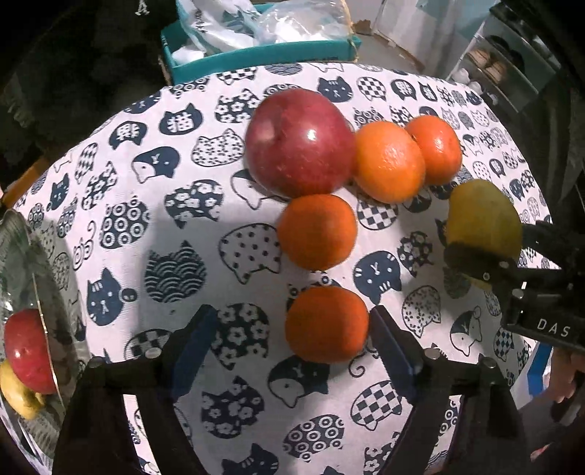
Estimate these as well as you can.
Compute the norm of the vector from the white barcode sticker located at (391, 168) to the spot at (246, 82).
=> Not in view
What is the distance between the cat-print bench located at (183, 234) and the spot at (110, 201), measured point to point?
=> About 65 millimetres
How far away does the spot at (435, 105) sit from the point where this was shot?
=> About 214 millimetres
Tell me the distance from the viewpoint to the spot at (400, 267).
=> About 158 millimetres
